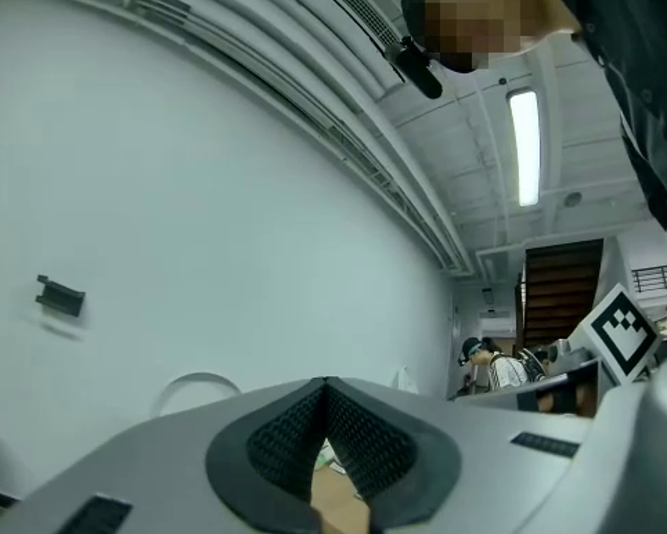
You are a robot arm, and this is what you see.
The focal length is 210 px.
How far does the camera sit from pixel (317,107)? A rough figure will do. Pixel (317,107) sits about 122 cm away.
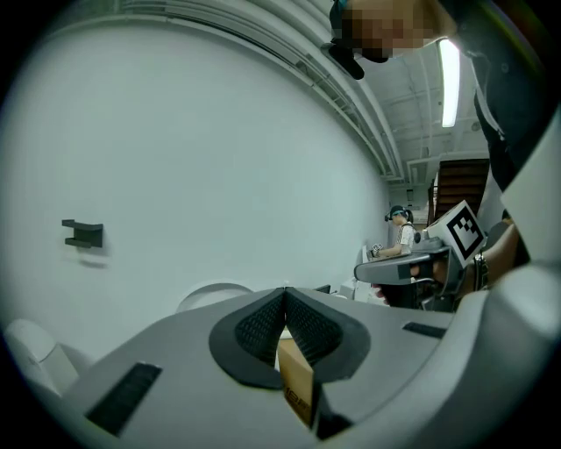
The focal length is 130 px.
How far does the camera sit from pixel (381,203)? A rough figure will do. Pixel (381,203) sits about 230 cm away.
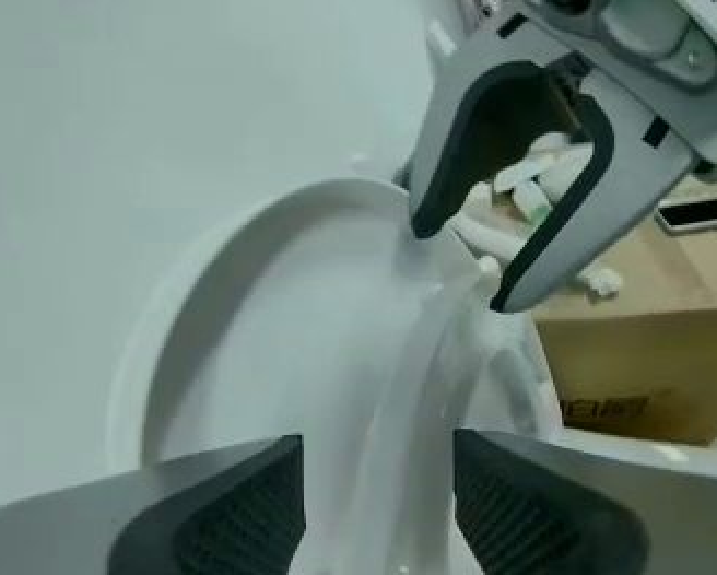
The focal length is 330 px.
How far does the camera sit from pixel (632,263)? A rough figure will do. Pixel (632,263) sits about 41 cm away.
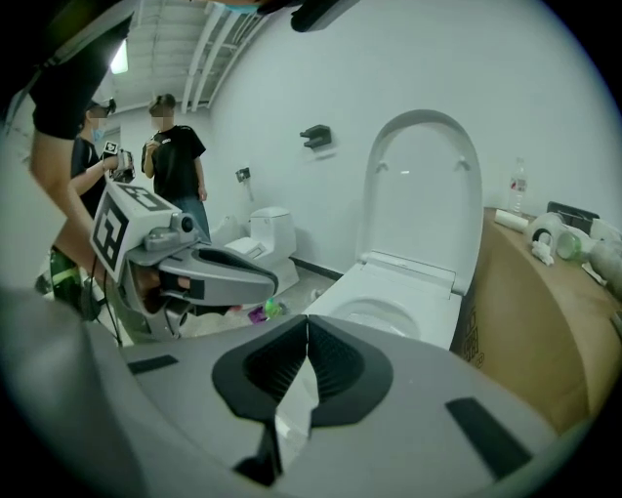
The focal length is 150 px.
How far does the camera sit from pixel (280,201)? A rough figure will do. Pixel (280,201) sits about 128 cm away.
